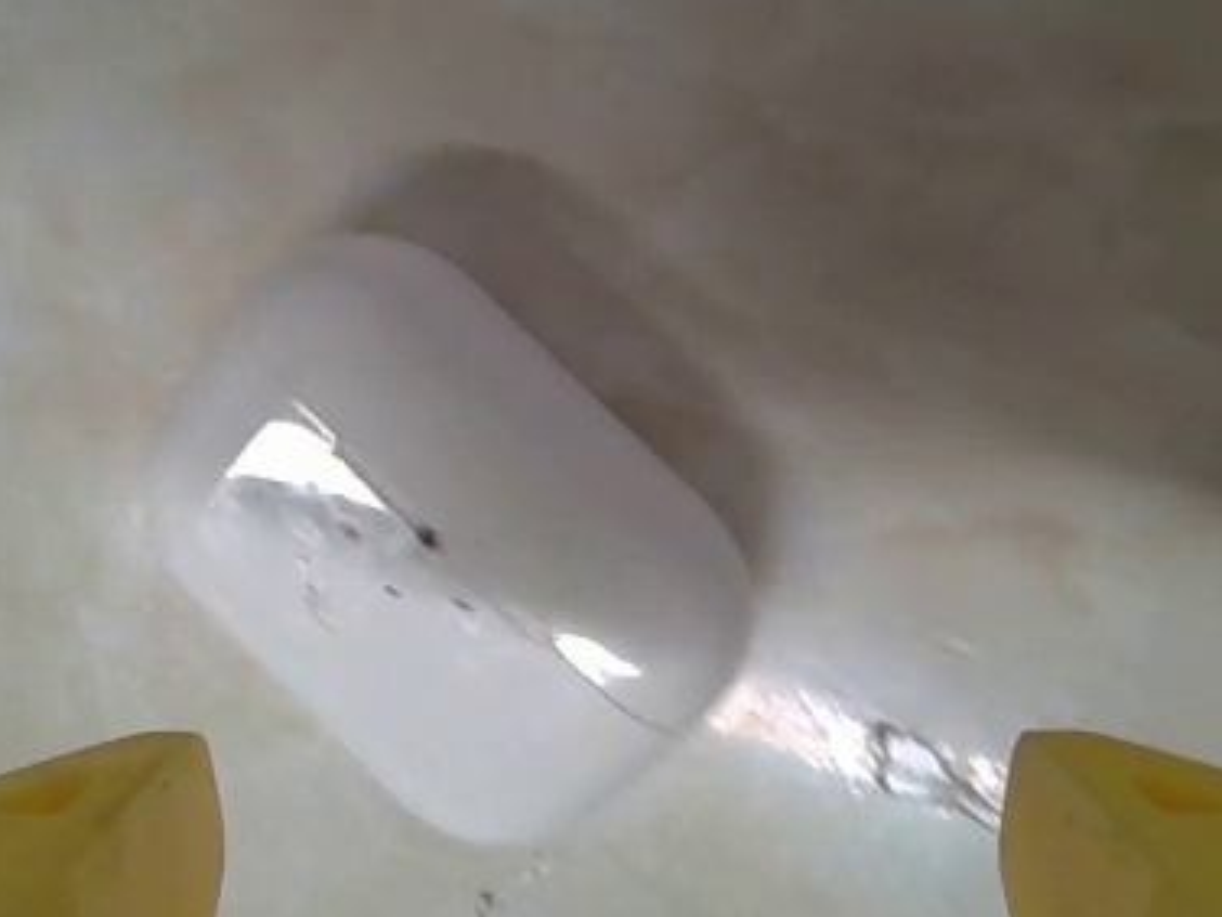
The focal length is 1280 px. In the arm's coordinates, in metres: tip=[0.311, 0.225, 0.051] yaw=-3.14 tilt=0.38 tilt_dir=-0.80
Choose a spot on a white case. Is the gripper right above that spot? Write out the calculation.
White case: at (456, 544)
Where the gripper would land: (679, 661)
Gap right in the image ~ -0.019 m
Gap up in the image ~ 0.010 m
Image right, in the arm's axes = (cos(yaw), sin(yaw)) = (cos(-3.14), sin(-3.14)) = (-1.000, -0.002)
Image up, in the arm's axes = (-sin(yaw), cos(yaw)) = (0.002, -1.000)
Move = gap right * image right + gap up * image up = -0.019 * (-1.000, -0.002) + 0.010 * (0.002, -1.000) = (0.019, -0.010) m
Goal = tip + move = (0.311, 0.225) + (0.019, -0.010) = (0.330, 0.215) m
Length of the move = sqrt(0.019**2 + (-0.010)**2) = 0.021 m
Lined up (within 0.02 m)? 0.021 >= 0.02, so no
